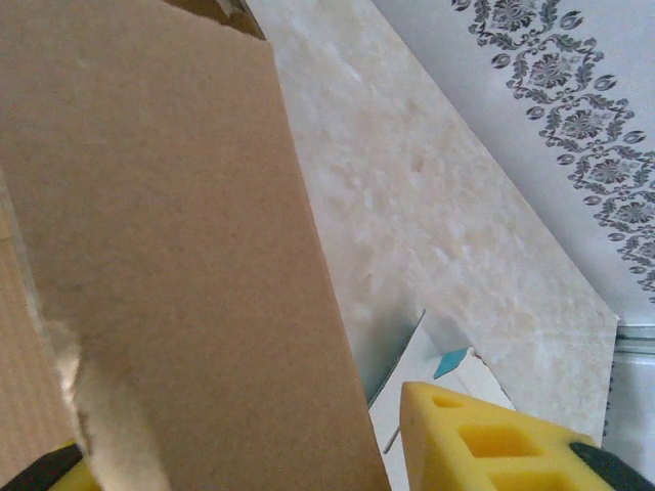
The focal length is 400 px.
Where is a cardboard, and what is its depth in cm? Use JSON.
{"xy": [189, 317], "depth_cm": 4.8}
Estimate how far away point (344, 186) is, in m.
0.273
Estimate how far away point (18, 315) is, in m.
0.162
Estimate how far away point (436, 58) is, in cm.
35.1
